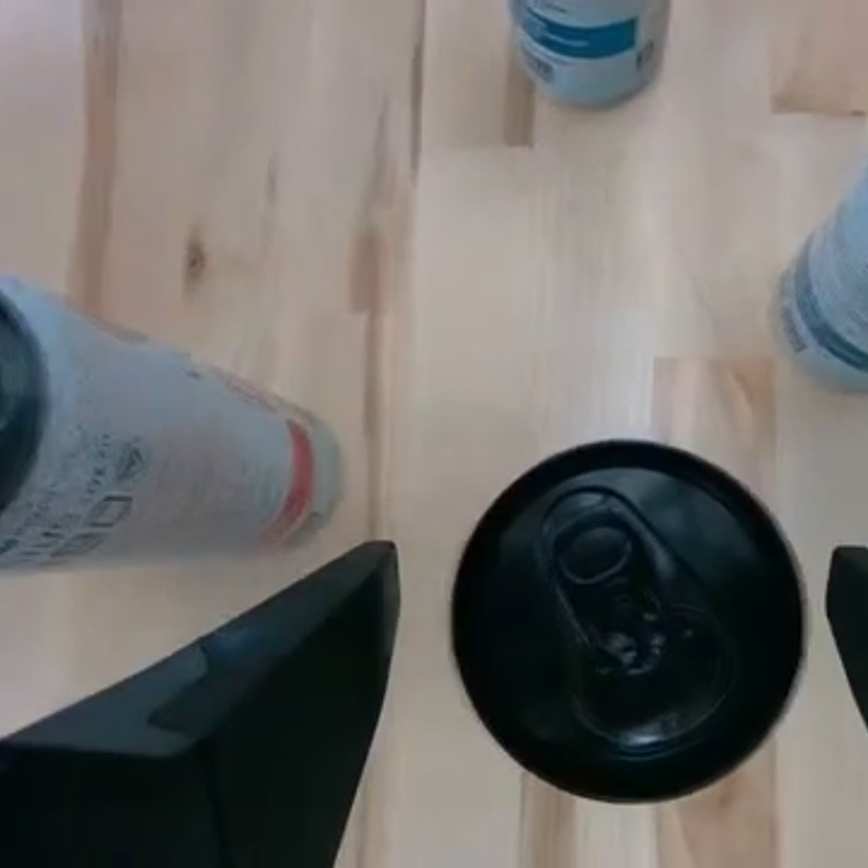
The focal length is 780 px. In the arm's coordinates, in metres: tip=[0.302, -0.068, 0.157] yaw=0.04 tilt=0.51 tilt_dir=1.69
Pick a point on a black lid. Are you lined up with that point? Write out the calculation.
Black lid: pixel (628, 618)
Where the gripper would land: (615, 577)
Error right in the picture: about 0.002 m
Error up in the picture: about -0.005 m
Picture right, in the arm's axes = (cos(yaw), sin(yaw)) = (cos(0.04), sin(0.04)) = (0.999, 0.040)
Picture up, in the arm's axes = (-sin(yaw), cos(yaw)) = (-0.040, 0.999)
Move = error right * picture right + error up * picture up = 0.002 * (0.999, 0.040) + (-0.005) * (-0.040, 0.999) = (0.002, -0.005) m
Target = tip + move = (0.302, -0.068) + (0.002, -0.005) = (0.304, -0.073) m
Length of the move = sqrt(0.002^2 + (-0.005)^2) = 0.005 m
Lined up (within 0.02 m)? 0.005 < 0.02, so yes
